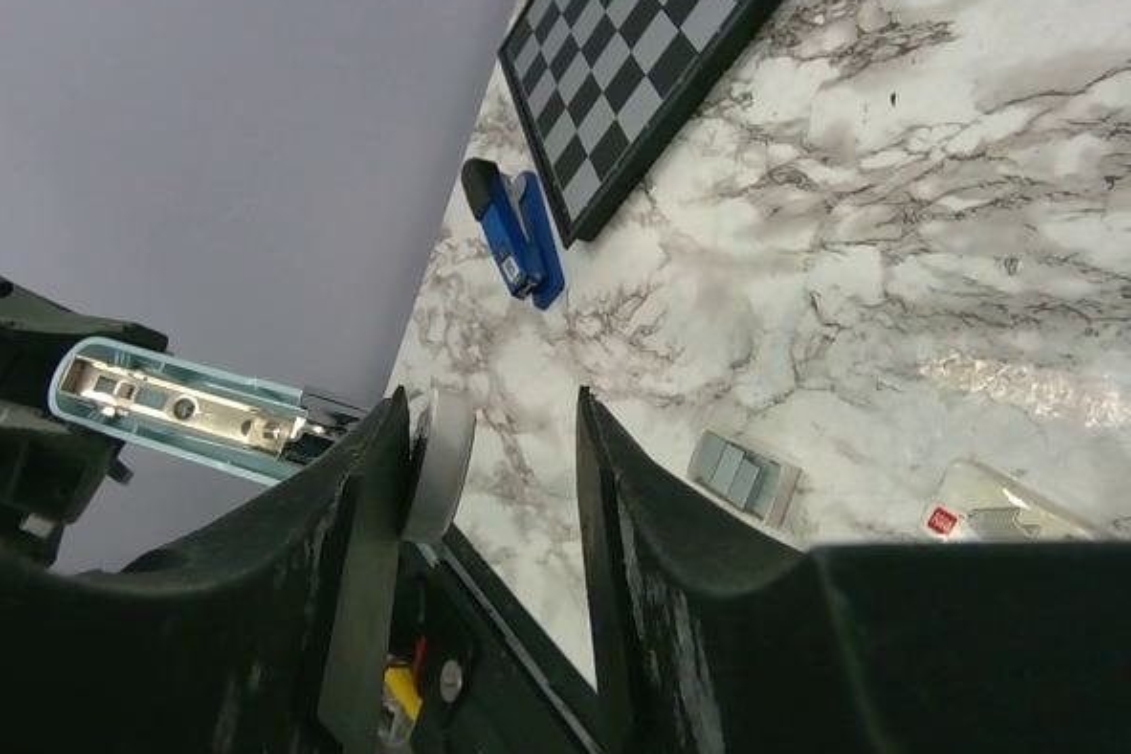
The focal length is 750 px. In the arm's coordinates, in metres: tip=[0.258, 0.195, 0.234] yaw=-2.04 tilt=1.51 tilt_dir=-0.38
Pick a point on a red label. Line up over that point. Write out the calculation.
Red label: at (942, 523)
Spot straight below the gripper: (1048, 573)
Gap right in the image ≈ -0.022 m
Gap up in the image ≈ 0.021 m
Image right, in the arm's axes = (cos(yaw), sin(yaw)) = (cos(-2.04), sin(-2.04)) = (-0.452, -0.892)
Image up, in the arm's axes = (-sin(yaw), cos(yaw)) = (0.892, -0.452)
Move = gap right · image right + gap up · image up = -0.022 · (-0.452, -0.892) + 0.021 · (0.892, -0.452) = (0.029, 0.010) m
New position = tip + move = (0.258, 0.195) + (0.029, 0.010) = (0.287, 0.205) m
Distance to move = √(0.029² + 0.010²) = 0.031 m
Lined up before moving (within 0.02 m)? 0.031 ≥ 0.02, so no
